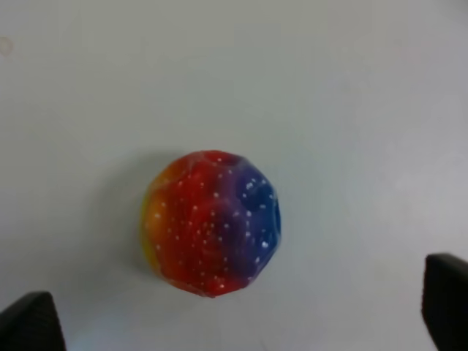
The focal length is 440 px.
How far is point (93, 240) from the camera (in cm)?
22.4
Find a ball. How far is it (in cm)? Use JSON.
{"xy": [210, 222], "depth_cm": 16.2}
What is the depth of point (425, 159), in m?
0.245
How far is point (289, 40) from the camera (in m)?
0.239
